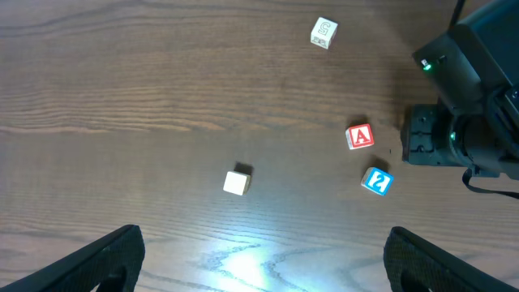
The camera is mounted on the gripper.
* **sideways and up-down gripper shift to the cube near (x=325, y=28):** Right by 3.7 inches, then up by 2.2 inches.
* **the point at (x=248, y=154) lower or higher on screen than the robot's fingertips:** Higher.
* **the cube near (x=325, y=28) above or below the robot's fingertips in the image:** Above.
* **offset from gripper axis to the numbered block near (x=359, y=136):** Right by 5.5 inches, then down by 3.1 inches.
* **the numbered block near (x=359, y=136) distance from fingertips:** 12.4 inches.
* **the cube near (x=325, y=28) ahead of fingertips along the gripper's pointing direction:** 14.1 inches.
